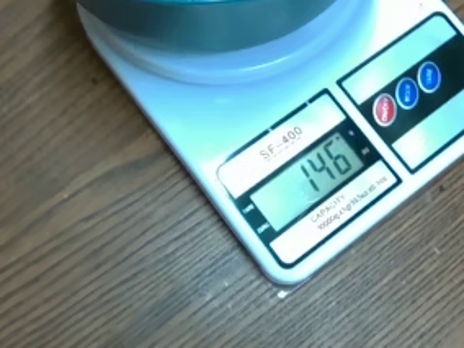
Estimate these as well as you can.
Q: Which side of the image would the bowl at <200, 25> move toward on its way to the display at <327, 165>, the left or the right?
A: Right.
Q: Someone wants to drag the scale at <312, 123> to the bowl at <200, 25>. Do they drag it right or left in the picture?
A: Left.
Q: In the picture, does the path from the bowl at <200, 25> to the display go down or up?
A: Down.
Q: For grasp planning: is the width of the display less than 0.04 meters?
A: Yes.
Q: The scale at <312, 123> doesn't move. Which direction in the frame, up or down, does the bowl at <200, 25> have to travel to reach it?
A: Down.
